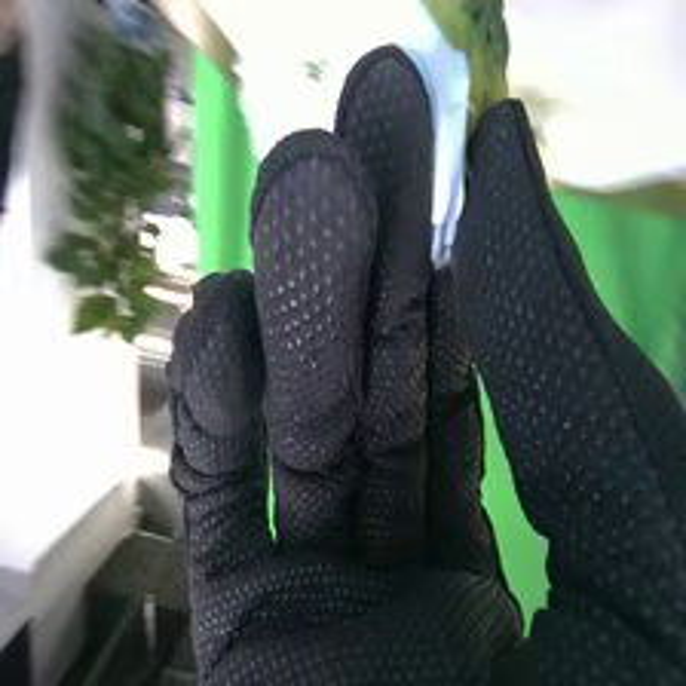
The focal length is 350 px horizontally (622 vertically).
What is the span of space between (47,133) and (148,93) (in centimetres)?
63.0

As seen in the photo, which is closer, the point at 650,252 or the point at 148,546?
the point at 650,252

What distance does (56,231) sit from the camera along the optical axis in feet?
7.90

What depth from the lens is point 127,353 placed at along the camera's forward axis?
129.21 inches

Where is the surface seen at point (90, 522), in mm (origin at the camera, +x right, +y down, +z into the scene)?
(-2289, 913, 3065)

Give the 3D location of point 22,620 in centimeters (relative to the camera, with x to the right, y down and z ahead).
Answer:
(-235.5, 114.6, 250.9)

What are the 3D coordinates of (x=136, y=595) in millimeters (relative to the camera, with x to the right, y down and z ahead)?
(-1812, 1238, 2959)

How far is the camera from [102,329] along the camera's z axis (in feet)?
8.56

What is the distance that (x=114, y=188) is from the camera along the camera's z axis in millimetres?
2456

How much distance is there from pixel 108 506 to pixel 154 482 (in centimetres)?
46.1

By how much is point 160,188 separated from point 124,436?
1609 mm

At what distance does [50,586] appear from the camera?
270.2 centimetres

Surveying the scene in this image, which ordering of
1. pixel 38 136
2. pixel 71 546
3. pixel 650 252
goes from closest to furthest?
pixel 650 252 → pixel 38 136 → pixel 71 546

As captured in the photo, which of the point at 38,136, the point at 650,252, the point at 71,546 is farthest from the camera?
the point at 71,546

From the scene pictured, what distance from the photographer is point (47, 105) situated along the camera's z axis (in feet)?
7.35

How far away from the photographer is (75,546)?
2.92 metres

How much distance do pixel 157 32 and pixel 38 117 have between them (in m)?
0.81

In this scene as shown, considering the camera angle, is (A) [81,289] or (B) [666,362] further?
(A) [81,289]

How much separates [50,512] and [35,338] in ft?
2.72

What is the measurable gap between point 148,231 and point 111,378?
950 mm

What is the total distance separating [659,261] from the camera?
1.14 metres

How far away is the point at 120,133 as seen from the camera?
2.38 metres

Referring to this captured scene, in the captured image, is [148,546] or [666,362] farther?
[148,546]
